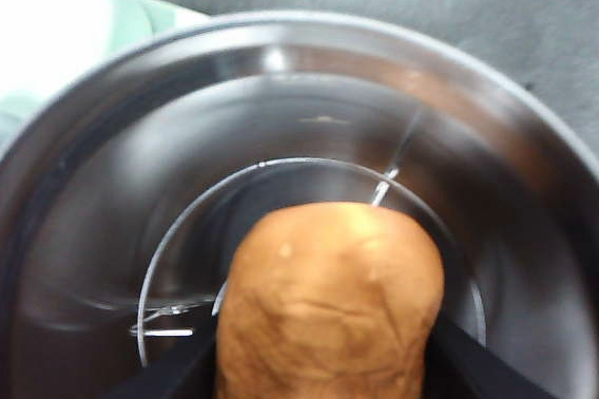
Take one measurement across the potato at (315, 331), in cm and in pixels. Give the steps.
Actual span ≈ 4.3 cm
Edge pixels: (216, 331), (429, 331)
Span in the image = 429 − 216 = 213 px
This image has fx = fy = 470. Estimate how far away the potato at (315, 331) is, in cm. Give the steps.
Depth = focal length × actual span / span in the image = 470 × 4.3 / 213 = 9.5 cm
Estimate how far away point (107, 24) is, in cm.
14.4
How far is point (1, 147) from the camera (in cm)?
11.6
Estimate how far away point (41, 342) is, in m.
0.116
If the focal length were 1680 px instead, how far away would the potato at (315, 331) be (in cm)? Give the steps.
Depth = focal length × actual span / span in the image = 1680 × 4.3 / 213 = 33.9 cm
